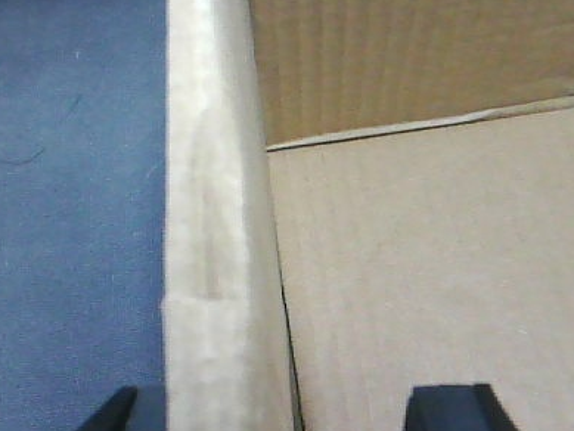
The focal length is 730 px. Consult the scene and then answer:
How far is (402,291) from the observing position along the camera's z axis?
29.2cm

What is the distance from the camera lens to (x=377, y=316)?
0.29 m

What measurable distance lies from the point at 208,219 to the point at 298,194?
0.757 feet

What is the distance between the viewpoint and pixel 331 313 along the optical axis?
290 mm

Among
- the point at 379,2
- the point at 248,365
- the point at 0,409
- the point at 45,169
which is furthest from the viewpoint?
the point at 45,169

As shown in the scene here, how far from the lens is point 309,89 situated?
29.6 centimetres

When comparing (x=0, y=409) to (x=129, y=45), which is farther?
(x=129, y=45)

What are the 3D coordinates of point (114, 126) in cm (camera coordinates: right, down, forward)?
(-14.1, -7.3, 60.1)

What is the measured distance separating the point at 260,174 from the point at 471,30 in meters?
0.20

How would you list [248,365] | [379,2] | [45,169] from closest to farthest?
[248,365]
[379,2]
[45,169]

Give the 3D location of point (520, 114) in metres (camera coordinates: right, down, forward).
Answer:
(0.106, -0.046, 0.331)

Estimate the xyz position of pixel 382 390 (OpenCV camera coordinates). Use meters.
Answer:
(0.036, 0.065, 0.271)

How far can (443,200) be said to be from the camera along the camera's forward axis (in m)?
0.31

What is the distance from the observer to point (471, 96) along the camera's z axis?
31.7 centimetres

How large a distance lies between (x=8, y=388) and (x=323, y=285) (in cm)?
30.6

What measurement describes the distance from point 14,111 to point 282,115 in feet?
1.38

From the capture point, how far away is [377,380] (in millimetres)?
274

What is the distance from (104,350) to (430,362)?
275 millimetres

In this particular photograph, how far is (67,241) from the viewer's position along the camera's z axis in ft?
1.84

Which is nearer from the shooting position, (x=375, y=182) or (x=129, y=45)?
(x=375, y=182)

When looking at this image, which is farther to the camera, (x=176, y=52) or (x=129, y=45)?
(x=129, y=45)

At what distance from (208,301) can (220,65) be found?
36 millimetres

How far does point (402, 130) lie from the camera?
0.33 m
